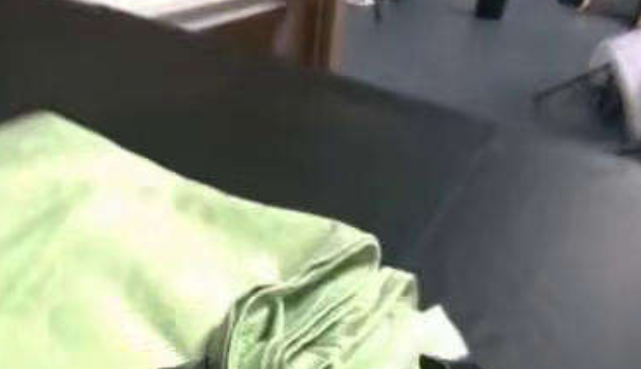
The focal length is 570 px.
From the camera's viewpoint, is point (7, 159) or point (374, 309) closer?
point (374, 309)

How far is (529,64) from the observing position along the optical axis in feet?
12.584

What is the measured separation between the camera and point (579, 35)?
4734mm

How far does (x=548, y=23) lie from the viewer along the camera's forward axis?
16.345 ft

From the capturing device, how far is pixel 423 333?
0.842 feet

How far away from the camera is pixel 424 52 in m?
3.790

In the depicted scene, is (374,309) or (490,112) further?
(490,112)

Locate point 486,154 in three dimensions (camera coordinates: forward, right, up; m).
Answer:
(0.486, 0.138, 0.024)

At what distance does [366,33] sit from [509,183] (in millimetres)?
3695

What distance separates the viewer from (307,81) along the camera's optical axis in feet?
1.905

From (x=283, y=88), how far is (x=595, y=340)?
0.361 meters

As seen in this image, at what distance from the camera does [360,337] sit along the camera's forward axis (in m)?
0.248

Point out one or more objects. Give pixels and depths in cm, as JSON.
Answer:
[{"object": "shirt", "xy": [304, 325], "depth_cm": 24.5}]

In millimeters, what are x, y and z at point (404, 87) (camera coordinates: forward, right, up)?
(3173, 450, 522)

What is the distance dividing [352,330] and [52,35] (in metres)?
0.520

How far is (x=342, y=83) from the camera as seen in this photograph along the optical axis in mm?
588

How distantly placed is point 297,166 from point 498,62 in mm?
3642

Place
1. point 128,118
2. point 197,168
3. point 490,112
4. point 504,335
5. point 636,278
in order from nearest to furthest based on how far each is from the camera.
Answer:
point 504,335 < point 636,278 < point 197,168 < point 128,118 < point 490,112
